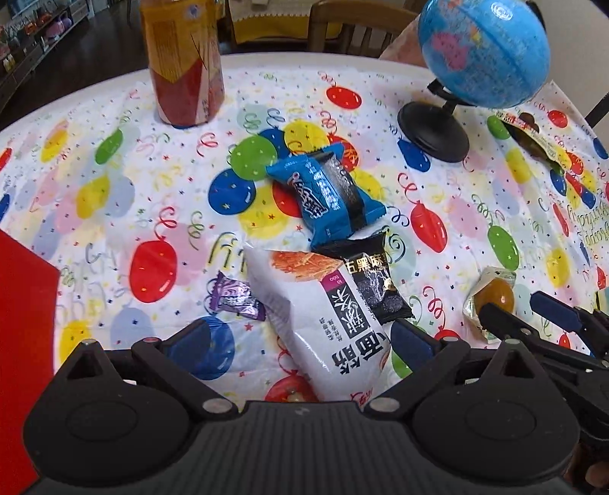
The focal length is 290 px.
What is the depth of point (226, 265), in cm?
20.5
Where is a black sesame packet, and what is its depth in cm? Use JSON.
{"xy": [364, 256], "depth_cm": 18.9}
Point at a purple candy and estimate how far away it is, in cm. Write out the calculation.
Location: (231, 294)
Endpoints: (237, 312), (243, 281)
Size in pixels = sqrt((243 - 237)**2 + (312 - 281)**2) = 32 px
True size ~ 2.3 cm
Distance = focal length * true size / size in pixels = 290 * 2.3 / 32 = 20.8 cm
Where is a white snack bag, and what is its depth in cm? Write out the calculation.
Location: (318, 312)
Endpoints: (282, 340), (358, 291)
Size in pixels = sqrt((358 - 282)**2 + (340 - 291)**2) = 90 px
True size ~ 5.3 cm
Distance = focal length * true size / size in pixels = 290 * 5.3 / 90 = 17.1 cm
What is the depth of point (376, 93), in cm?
31.1
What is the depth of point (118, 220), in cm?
20.8
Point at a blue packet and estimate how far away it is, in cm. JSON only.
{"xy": [335, 208], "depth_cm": 20.1}
